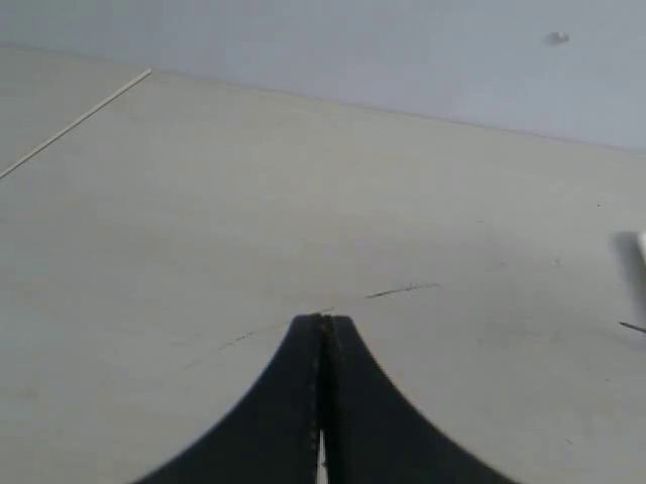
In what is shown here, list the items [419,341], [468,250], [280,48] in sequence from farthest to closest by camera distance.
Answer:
[280,48]
[468,250]
[419,341]

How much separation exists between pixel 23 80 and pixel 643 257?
723 mm

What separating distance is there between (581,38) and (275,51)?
36.8cm

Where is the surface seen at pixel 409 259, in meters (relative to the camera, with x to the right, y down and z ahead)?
(0.075, 0.034, 0.421)

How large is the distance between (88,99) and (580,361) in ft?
1.920

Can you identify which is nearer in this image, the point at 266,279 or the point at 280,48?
the point at 266,279

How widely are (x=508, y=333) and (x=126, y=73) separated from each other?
1.936ft

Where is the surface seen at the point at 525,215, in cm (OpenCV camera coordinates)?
(20.3, -0.4, 49.6)

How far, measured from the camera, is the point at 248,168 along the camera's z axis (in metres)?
0.517

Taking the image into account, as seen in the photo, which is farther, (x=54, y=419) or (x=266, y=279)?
(x=266, y=279)

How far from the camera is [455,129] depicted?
64.9cm

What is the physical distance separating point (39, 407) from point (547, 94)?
0.614 metres

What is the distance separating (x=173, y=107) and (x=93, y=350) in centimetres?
37.5

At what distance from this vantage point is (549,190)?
543 mm

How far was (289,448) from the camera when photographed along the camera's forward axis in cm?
6.6

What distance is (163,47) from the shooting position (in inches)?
26.79

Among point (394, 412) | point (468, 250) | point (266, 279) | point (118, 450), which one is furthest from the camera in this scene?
point (468, 250)

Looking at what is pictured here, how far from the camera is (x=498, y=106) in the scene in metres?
0.644

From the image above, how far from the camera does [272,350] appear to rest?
1.083 ft

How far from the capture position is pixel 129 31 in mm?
675

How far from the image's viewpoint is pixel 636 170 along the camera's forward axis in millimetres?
600

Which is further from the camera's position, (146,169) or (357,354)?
(146,169)

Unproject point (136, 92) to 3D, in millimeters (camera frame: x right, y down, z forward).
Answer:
(-237, -163, 642)
